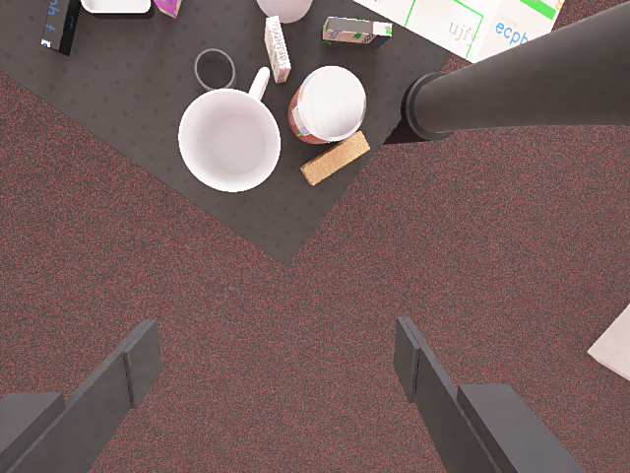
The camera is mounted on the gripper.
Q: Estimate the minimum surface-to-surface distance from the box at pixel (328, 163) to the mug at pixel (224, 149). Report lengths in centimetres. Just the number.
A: 4.5
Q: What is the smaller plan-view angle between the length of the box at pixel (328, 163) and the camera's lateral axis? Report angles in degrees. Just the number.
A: 31
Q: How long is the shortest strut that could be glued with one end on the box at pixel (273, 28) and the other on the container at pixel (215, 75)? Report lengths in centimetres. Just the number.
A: 4.6
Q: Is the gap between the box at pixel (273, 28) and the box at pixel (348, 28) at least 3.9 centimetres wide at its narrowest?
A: Yep
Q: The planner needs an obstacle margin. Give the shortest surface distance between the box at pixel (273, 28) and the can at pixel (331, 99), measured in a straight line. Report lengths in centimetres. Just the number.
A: 2.0
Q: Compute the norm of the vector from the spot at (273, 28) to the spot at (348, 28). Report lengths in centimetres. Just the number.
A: 9.4
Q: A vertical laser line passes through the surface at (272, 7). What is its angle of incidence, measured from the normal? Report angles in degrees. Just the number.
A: 90
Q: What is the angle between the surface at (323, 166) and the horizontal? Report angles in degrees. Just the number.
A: 0
